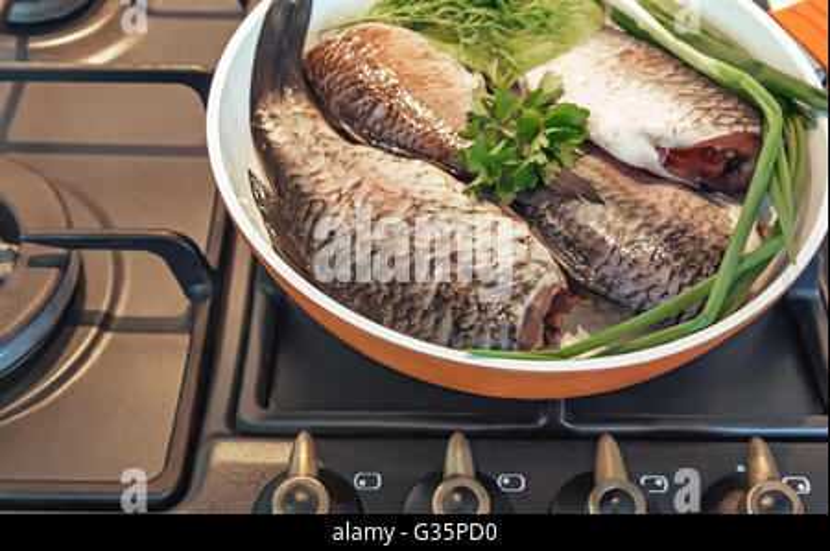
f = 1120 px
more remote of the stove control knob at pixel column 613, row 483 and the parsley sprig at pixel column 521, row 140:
the parsley sprig
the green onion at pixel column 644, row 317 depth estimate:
0.489 metres
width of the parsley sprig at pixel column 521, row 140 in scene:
0.054 metres
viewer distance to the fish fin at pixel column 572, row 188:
0.533 metres
